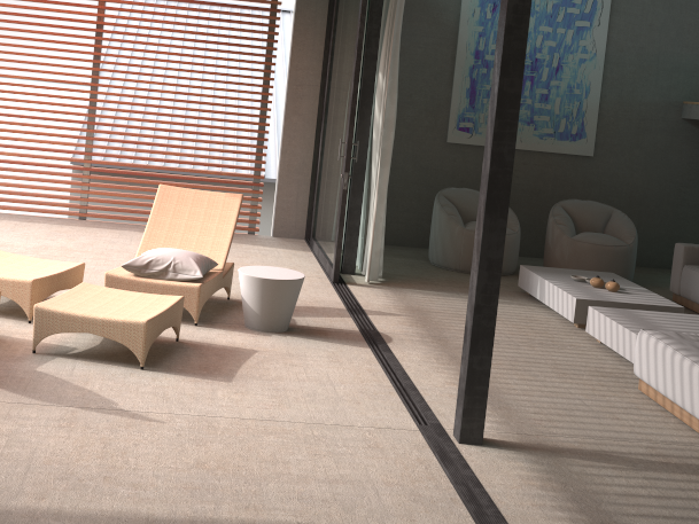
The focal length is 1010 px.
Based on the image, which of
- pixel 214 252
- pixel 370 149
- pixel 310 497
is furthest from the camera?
pixel 370 149

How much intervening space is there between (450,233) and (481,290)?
5212 mm

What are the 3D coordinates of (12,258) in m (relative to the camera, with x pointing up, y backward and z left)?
(0.02, -7.27, 2.44)

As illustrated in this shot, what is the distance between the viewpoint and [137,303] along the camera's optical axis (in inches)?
251

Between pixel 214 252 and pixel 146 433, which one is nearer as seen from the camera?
pixel 146 433

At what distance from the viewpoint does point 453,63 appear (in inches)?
448

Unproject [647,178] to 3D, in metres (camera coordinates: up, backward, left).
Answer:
(0.98, -11.94, -3.46)

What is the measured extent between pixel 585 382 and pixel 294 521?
10.1 ft

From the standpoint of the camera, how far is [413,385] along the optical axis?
618 centimetres

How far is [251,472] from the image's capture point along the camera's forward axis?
15.2ft

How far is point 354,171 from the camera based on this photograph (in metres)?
9.38

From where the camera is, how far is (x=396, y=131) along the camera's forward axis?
11423 mm

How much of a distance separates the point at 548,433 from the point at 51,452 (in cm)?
259

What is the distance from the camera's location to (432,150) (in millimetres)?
11518

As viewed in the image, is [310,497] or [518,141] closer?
[310,497]

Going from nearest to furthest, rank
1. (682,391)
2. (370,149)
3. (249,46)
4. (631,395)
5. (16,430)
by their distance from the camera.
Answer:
(16,430) < (682,391) < (631,395) < (370,149) < (249,46)

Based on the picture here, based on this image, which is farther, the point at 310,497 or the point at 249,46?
the point at 249,46

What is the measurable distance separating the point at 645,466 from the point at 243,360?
242cm

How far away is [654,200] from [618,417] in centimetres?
649

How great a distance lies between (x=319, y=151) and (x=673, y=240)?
4.39m

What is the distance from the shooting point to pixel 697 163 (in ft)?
39.3

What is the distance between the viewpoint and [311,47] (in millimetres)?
11114

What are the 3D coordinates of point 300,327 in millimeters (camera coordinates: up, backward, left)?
(-463, -7395, 358)
